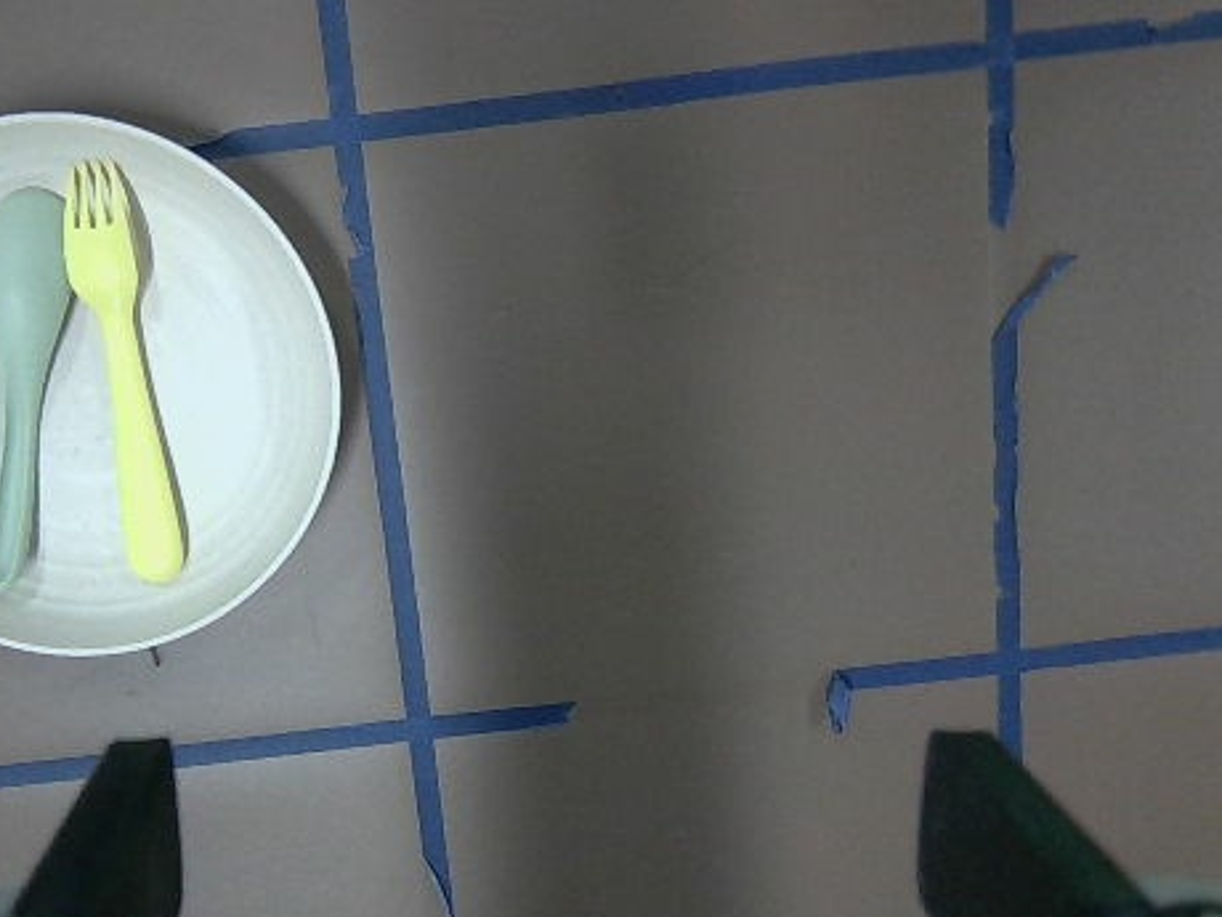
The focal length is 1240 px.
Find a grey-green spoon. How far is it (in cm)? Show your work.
Location: (25, 296)
Opposite edges: (23, 190), (23, 567)
Size in the image = 567 - 190 = 377 px
Physical size: about 14.5 cm
Depth = focal length * physical size / size in the image = 1240 * 14.5 / 377 = 47.7 cm
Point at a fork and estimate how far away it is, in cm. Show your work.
Location: (102, 267)
Opposite edges: (87, 160), (154, 580)
Size in the image = sqrt((154 - 87)^2 + (580 - 160)^2) = 425 px
Physical size: about 15.8 cm
Depth = focal length * physical size / size in the image = 1240 * 15.8 / 425 = 46.1 cm
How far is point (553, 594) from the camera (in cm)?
49.3
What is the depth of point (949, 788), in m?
0.136
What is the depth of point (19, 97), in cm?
45.4
